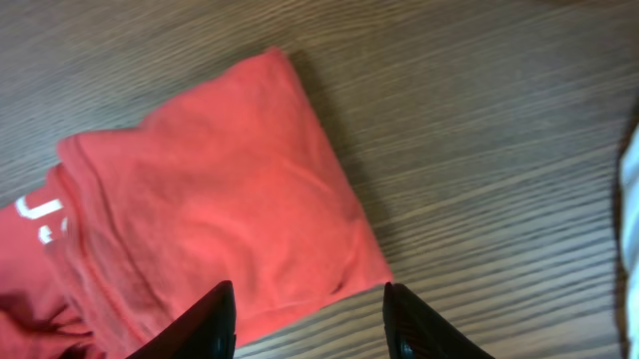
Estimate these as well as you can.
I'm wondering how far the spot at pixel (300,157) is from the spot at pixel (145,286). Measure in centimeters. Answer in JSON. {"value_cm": 13.9}
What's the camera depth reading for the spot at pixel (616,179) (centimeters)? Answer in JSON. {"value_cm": 20.3}
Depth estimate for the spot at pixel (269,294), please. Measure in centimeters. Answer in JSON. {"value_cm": 20.9}
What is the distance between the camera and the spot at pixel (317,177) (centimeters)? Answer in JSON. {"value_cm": 20.0}
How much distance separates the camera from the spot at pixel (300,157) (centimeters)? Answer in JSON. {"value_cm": 19.9}
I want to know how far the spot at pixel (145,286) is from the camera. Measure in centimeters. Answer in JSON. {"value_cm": 21.9}
